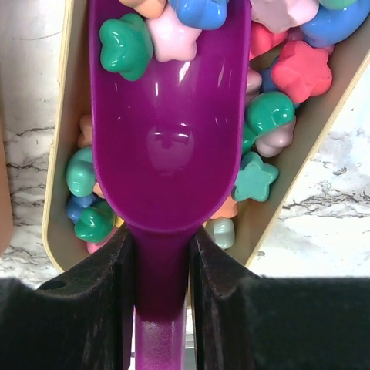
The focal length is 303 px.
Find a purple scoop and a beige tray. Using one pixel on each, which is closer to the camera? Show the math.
Purple scoop: at (168, 131), depth ≈ 13.6 cm
Beige tray: at (331, 116), depth ≈ 11.1 cm
Depths: 11.1 < 13.6
Answer: beige tray
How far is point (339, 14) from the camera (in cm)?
10.3
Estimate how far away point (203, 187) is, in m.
0.13
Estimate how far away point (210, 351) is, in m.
0.07
